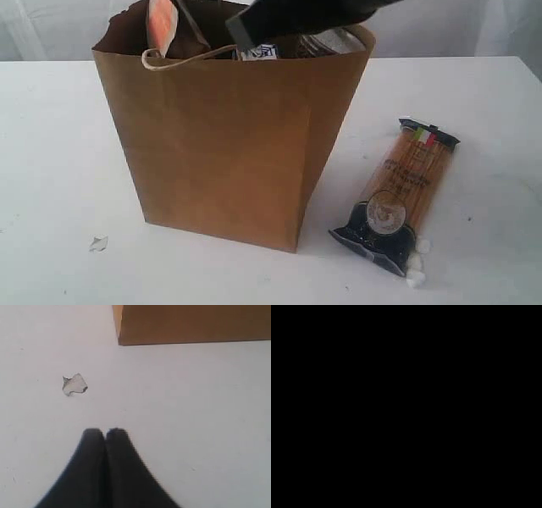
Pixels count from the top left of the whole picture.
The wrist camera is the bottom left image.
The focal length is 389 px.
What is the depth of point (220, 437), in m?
0.299
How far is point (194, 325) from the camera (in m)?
0.359
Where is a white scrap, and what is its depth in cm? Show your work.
Location: (74, 383)
Edge pixels: (62, 387), (86, 381)
Apparent size = sqrt((86 - 62)^2 + (387 - 381)^2) = 25 px
Physical size ≈ 2.1 cm
Distance from the camera = focal length * physical size / apparent size = 389 * 2.1 / 25 = 32.7 cm
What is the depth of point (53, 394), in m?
0.330
